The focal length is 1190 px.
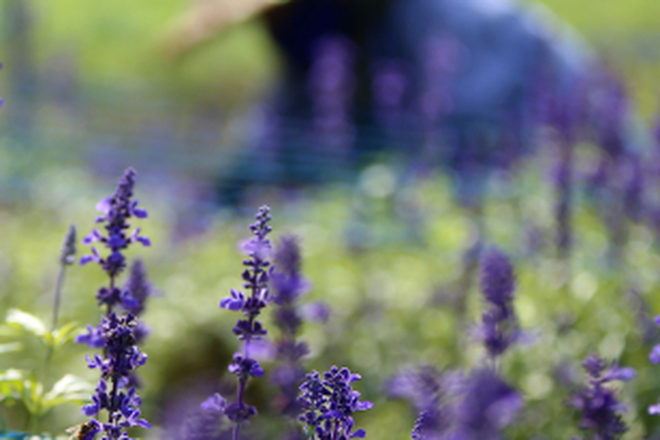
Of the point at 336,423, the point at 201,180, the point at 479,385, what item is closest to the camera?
the point at 479,385

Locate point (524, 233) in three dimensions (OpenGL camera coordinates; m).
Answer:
(1.10, -0.08, -6.96)

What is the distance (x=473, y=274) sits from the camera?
586 centimetres

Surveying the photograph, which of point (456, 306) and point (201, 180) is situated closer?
point (456, 306)

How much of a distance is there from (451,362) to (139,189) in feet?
15.1

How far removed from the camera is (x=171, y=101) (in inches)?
588

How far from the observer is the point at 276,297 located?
3.92m

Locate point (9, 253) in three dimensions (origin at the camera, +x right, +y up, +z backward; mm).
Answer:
(-2020, -207, -7369)

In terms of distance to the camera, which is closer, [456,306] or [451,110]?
[456,306]

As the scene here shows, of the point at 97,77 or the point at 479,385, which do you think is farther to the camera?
the point at 97,77

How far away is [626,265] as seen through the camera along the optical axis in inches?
251

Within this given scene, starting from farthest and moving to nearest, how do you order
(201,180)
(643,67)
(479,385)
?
(643,67) → (201,180) → (479,385)

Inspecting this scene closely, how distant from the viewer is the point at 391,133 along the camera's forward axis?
10.5 m

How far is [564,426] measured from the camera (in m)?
5.32

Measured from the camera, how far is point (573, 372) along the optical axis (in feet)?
17.8

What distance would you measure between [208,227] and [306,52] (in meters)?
3.90

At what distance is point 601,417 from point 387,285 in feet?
12.7

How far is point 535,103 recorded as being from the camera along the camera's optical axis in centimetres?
772

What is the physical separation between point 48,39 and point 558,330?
12.4 meters

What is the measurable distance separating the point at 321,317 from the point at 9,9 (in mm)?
7297

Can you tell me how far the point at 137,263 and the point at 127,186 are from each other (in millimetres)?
556

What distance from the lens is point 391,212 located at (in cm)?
798

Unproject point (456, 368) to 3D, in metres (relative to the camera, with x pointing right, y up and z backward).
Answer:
(0.59, -0.71, -5.74)
